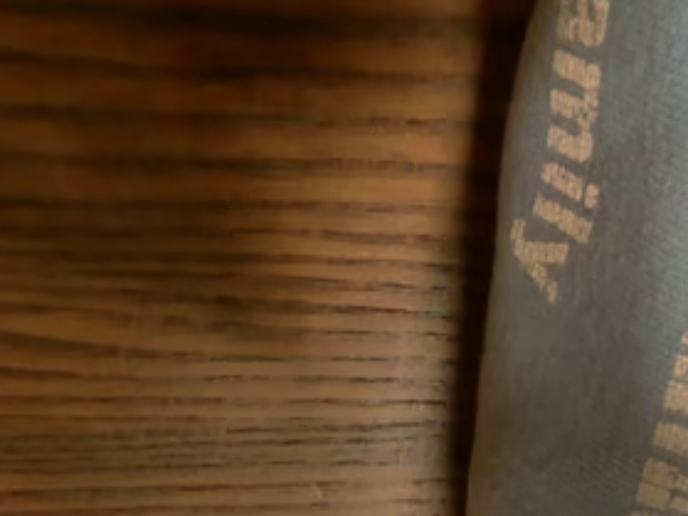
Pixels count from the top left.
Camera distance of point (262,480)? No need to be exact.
Approx. 0.13 m.
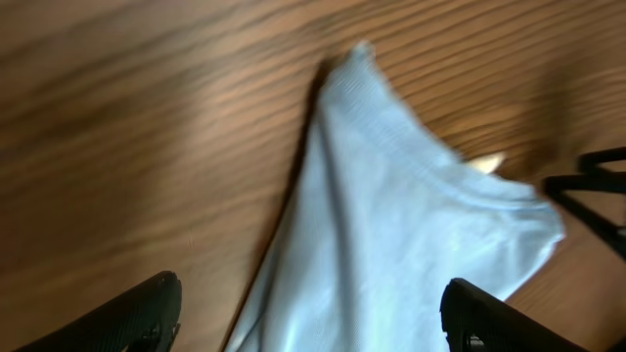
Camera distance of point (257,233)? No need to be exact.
Approx. 0.18 m.
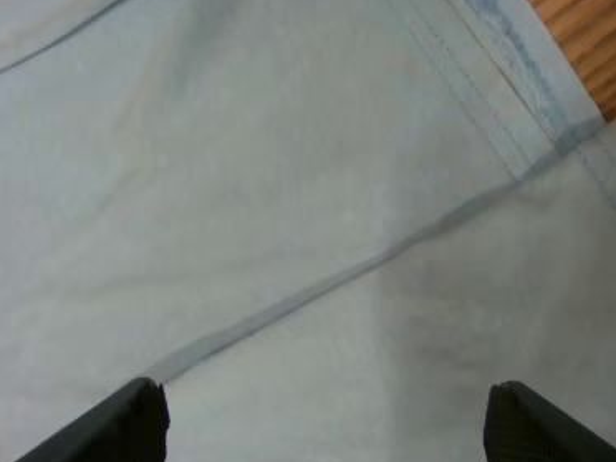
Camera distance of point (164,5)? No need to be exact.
Approx. 0.21 m.
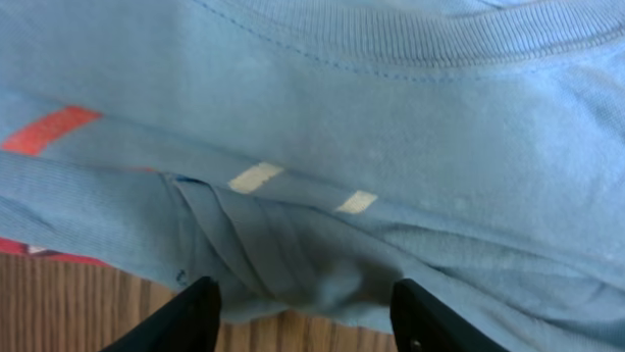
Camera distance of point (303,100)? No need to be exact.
Approx. 0.10 m.
